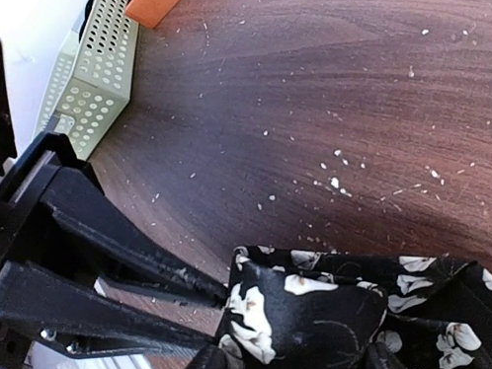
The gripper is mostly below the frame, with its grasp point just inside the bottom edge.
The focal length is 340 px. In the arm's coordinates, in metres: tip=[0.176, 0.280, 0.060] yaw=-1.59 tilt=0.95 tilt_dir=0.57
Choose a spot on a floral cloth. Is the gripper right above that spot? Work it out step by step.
Floral cloth: at (330, 336)
Going straight down, the gripper lands at: (293, 361)
Error right in the image: about 0.018 m
Error up in the image: about 0.010 m
Image right, in the arm's axes = (cos(yaw), sin(yaw)) = (cos(-1.59), sin(-1.59)) = (-0.019, -1.000)
Image up, in the arm's axes = (-sin(yaw), cos(yaw)) = (1.000, -0.019)
Move = error right * image right + error up * image up = 0.018 * (-0.019, -1.000) + 0.010 * (1.000, -0.019) = (0.010, -0.018) m
Target = tip + move = (0.176, 0.280) + (0.010, -0.018) = (0.186, 0.262) m
Distance to move = sqrt(0.010^2 + (-0.018)^2) = 0.021 m
Lined up (within 0.02 m)? 0.021 >= 0.02, so no
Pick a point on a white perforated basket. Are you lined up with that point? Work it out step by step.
White perforated basket: at (87, 95)
Going straight down, the gripper lands at: (293, 361)
Error right in the image: about -0.283 m
Error up in the image: about 0.226 m
Image right, in the arm's axes = (cos(yaw), sin(yaw)) = (cos(-1.59), sin(-1.59)) = (-0.019, -1.000)
Image up, in the arm's axes = (-sin(yaw), cos(yaw)) = (1.000, -0.019)
Move = error right * image right + error up * image up = -0.283 * (-0.019, -1.000) + 0.226 * (1.000, -0.019) = (0.231, 0.279) m
Target = tip + move = (0.176, 0.280) + (0.231, 0.279) = (0.407, 0.559) m
Distance to move = sqrt(0.231^2 + 0.279^2) = 0.362 m
Lined up (within 0.02 m)? 0.362 >= 0.02, so no
